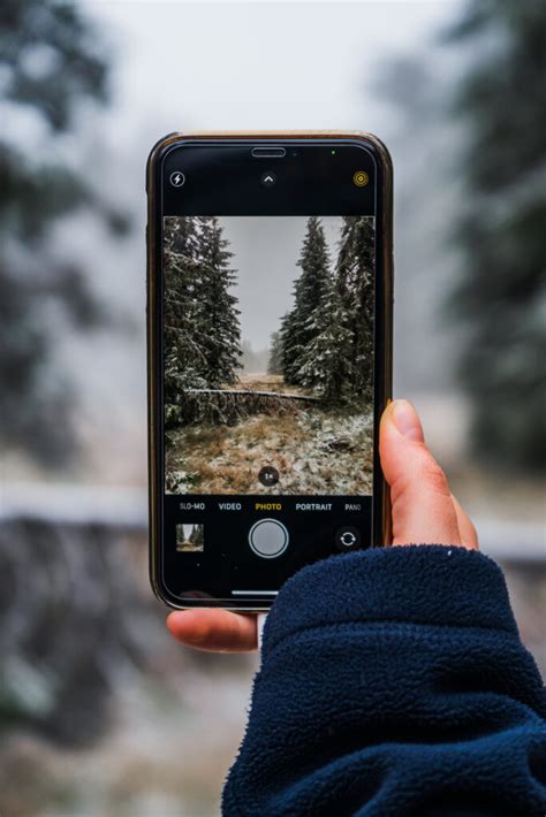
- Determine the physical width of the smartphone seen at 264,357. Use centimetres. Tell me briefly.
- Width-wise, the smartphone seen at 264,357 comes in at 7.6 cm.
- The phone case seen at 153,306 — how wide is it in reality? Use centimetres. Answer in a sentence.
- The physical width of the phone case seen at 153,306 comes out to 7.8 cm.
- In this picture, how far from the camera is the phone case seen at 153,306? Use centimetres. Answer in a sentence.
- From the lens, the phone case seen at 153,306 is about 41.3 cm away.
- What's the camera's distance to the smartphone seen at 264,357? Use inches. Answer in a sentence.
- Measured from the camera, the smartphone seen at 264,357 is 16.5 in away.
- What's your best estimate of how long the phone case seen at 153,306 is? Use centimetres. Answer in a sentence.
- Tip to tip, the phone case seen at 153,306 measures about 15.5 cm.
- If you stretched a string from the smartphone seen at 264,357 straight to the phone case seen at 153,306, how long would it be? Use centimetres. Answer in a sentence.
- Taking depth into account, the smartphone seen at 264,357 and the phone case seen at 153,306 are 3.8 cm apart.
